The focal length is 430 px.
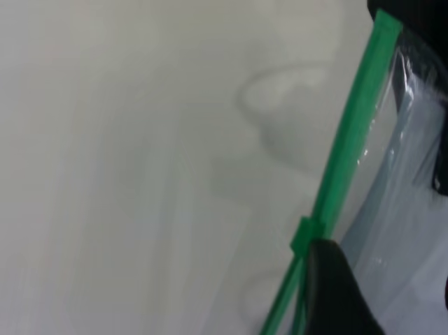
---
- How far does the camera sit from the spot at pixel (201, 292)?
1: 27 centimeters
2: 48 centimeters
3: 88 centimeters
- 1
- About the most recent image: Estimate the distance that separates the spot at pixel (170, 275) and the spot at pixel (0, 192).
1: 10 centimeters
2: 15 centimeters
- 2
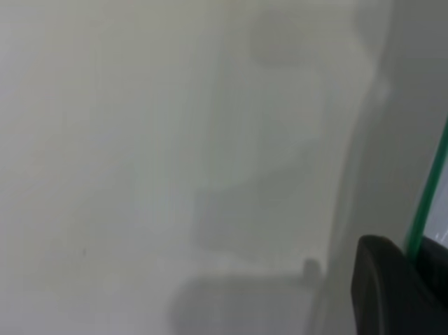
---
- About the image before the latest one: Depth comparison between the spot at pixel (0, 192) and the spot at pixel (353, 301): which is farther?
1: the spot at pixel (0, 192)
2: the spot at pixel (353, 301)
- 1
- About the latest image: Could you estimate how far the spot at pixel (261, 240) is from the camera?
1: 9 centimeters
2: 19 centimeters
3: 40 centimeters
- 2
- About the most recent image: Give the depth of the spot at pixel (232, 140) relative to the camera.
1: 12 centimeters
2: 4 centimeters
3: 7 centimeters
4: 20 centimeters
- 4
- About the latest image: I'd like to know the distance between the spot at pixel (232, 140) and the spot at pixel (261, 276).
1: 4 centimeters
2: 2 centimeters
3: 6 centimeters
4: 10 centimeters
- 3
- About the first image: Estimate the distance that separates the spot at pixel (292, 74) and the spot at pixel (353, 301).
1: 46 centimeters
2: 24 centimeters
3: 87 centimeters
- 2
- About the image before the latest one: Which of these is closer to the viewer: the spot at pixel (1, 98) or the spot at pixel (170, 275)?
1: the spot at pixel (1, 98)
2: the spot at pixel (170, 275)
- 2
